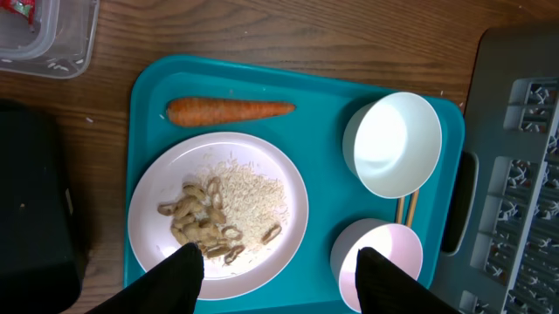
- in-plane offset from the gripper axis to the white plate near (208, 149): 7.4 centimetres left / 4.8 centimetres down
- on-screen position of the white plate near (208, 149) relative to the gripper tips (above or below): above
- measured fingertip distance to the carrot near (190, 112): 19.9 centimetres
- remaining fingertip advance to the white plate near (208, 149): 19.3 centimetres
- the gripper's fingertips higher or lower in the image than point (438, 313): higher
